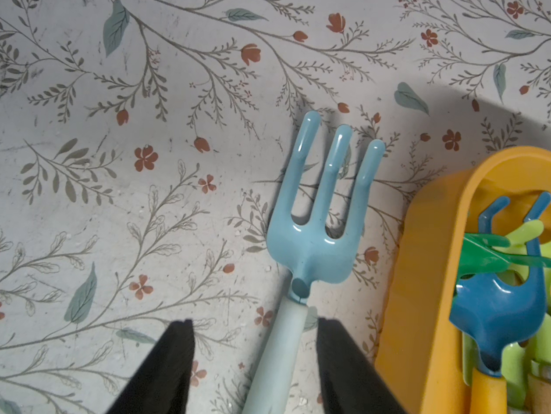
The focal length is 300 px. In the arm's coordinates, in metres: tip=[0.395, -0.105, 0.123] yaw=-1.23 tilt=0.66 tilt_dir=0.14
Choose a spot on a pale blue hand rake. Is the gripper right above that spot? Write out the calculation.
Pale blue hand rake: at (317, 257)
Where the gripper would land: (227, 277)
Offset right in the image ≈ 0.062 m
Offset up in the image ≈ 0.012 m
Image right, in the arm's axes = (cos(yaw), sin(yaw)) = (cos(-1.23), sin(-1.23)) = (0.334, -0.942)
Image up, in the arm's axes = (-sin(yaw), cos(yaw)) = (0.942, 0.334)
Move = offset right * image right + offset up * image up = 0.062 * (0.334, -0.942) + 0.012 * (0.942, 0.334) = (0.032, -0.054) m
Goal = tip + move = (0.395, -0.105) + (0.032, -0.054) = (0.427, -0.159) m
Distance to move = sqrt(0.032^2 + (-0.054)^2) = 0.063 m
Lined up (within 0.02 m)? 0.063 >= 0.02, so no
